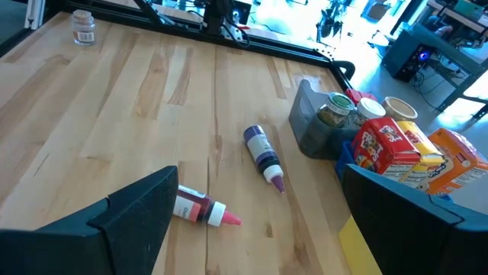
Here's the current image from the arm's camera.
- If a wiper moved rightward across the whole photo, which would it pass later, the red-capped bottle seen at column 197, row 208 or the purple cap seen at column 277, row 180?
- The purple cap.
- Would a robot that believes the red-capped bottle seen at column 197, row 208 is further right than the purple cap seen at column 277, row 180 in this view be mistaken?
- Yes.
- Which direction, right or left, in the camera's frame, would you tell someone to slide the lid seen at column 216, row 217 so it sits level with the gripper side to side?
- Right.
